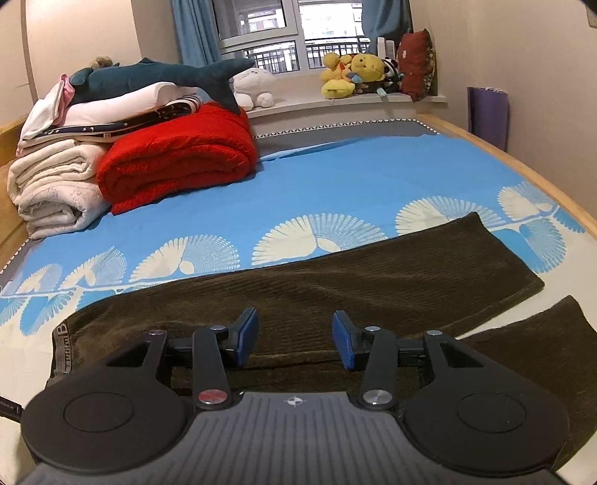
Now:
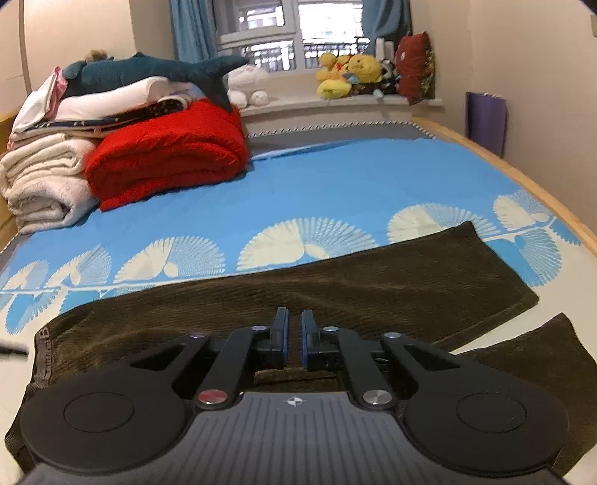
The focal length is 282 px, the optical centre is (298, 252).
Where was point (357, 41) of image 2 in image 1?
[358, 41]
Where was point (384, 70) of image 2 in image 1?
[387, 68]
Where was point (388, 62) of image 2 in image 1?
[391, 60]
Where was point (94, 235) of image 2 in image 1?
[107, 237]
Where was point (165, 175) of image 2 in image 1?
[176, 177]
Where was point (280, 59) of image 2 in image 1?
[283, 60]
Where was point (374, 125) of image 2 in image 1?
[379, 123]
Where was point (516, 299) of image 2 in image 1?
[524, 284]
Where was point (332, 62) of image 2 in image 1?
[335, 62]
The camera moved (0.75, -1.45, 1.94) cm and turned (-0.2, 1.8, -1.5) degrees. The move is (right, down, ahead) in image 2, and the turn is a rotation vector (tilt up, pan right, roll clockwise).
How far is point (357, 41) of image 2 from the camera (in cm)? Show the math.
In image 1: (358, 41)
Lens distortion: too large to triangulate
Depth ≈ 182.4 cm
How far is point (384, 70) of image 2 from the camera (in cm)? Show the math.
In image 1: (387, 68)
Lens distortion: too large to triangulate
Depth ≈ 131.3 cm
